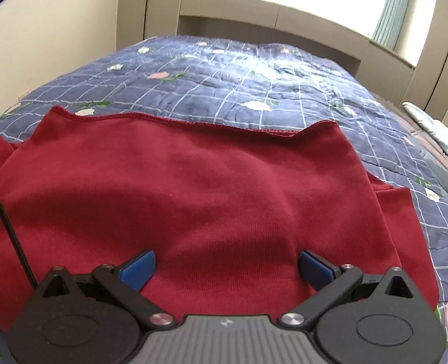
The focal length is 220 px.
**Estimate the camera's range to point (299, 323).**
I'd estimate 5.2 cm.

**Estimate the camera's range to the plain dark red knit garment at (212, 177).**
I'd estimate 20.0 cm.

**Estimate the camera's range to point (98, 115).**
I'd estimate 28.7 cm.

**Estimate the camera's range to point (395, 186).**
I'd estimate 25.6 cm.

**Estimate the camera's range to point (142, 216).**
I'd estimate 15.4 cm.

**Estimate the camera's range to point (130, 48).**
I'd estimate 68.6 cm.

